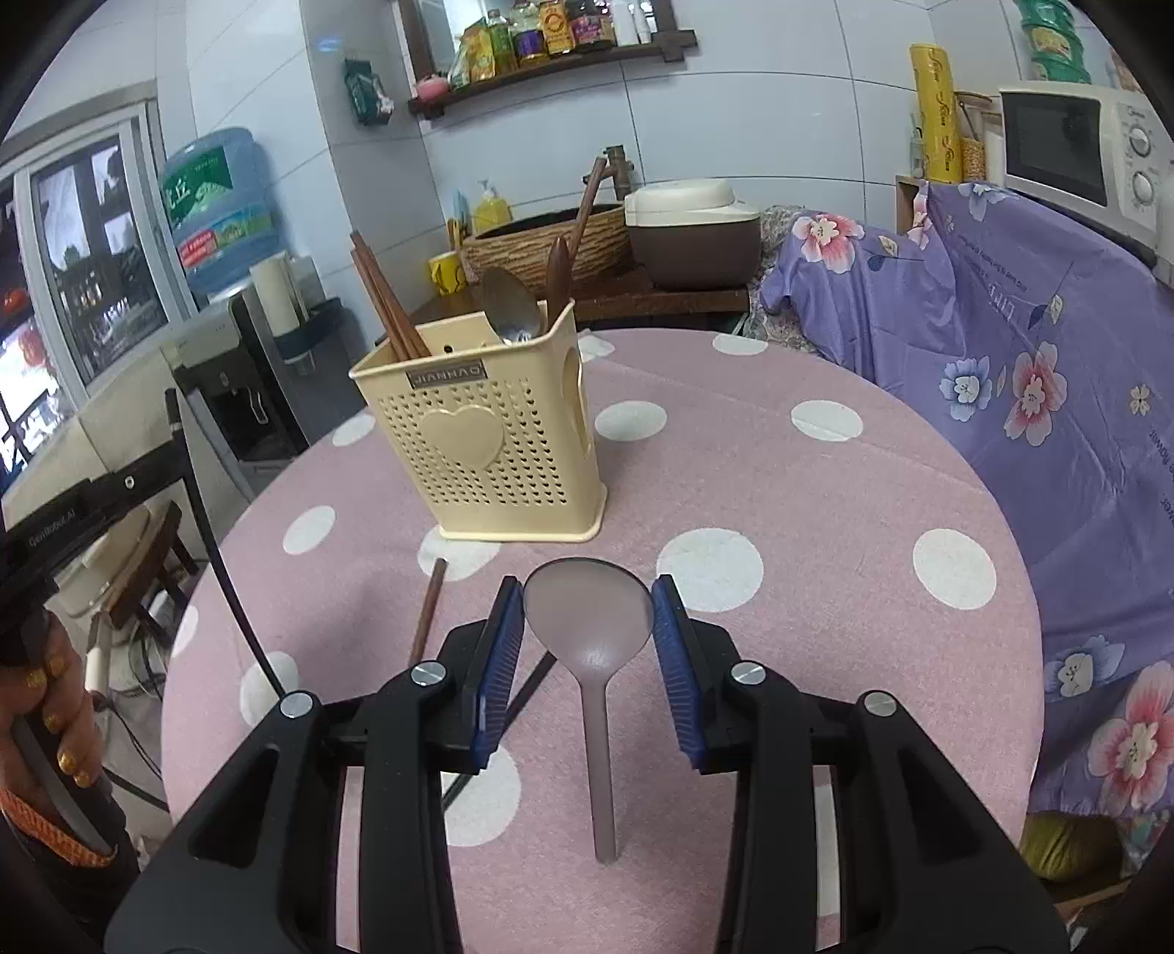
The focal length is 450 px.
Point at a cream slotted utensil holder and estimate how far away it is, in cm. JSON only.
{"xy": [486, 425], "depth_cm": 26.8}
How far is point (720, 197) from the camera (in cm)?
61.5
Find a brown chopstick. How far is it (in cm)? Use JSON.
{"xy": [442, 564], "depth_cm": 32.6}
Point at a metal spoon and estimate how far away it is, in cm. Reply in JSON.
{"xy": [511, 310], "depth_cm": 26.8}
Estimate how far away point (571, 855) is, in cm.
15.8
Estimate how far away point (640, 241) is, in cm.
69.4
